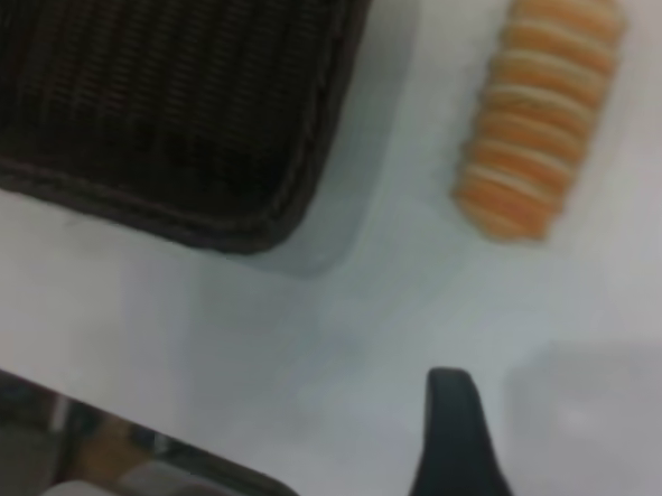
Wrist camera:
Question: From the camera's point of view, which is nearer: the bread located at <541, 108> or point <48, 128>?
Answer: The bread located at <541, 108>

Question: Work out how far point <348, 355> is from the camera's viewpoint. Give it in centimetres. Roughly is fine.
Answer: Roughly 39 centimetres

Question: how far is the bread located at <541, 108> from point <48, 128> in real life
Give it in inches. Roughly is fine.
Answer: Roughly 12 inches

